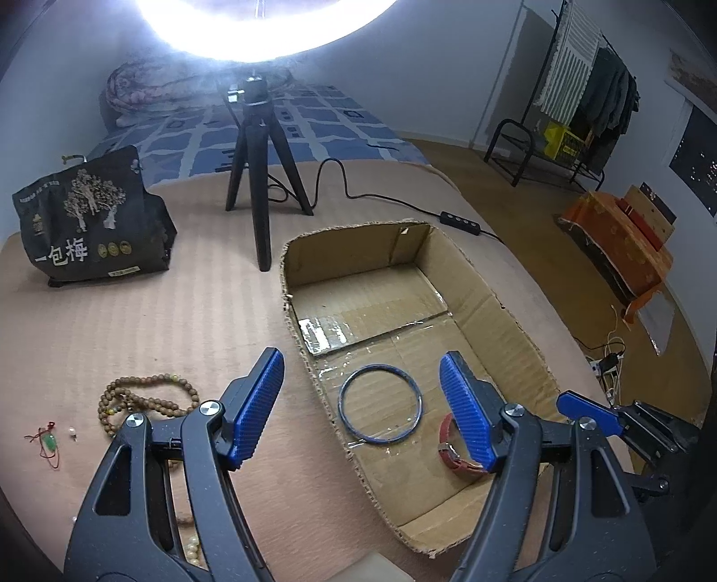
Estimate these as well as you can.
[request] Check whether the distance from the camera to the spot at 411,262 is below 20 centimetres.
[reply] no
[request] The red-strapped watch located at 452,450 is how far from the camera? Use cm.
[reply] 17.2 centimetres
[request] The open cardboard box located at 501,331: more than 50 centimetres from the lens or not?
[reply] no
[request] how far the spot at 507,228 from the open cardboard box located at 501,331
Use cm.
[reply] 109.0 centimetres
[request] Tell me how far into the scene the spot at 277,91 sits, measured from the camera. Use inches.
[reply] 31.5 inches
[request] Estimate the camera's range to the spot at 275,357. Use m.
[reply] 0.108 metres
